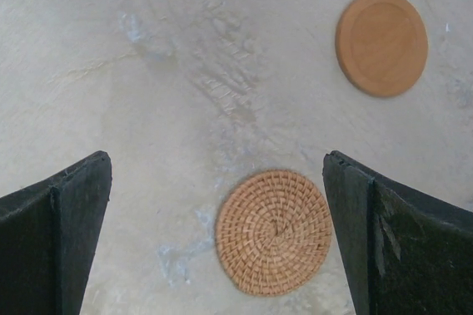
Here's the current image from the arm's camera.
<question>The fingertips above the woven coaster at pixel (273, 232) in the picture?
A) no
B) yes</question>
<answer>B)</answer>
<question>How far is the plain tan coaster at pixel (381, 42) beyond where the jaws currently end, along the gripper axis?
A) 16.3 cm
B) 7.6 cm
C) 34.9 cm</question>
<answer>A)</answer>
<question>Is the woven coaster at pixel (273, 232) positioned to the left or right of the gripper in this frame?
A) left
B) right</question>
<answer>B)</answer>
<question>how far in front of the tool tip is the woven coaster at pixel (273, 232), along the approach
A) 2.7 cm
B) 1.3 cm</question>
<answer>A)</answer>
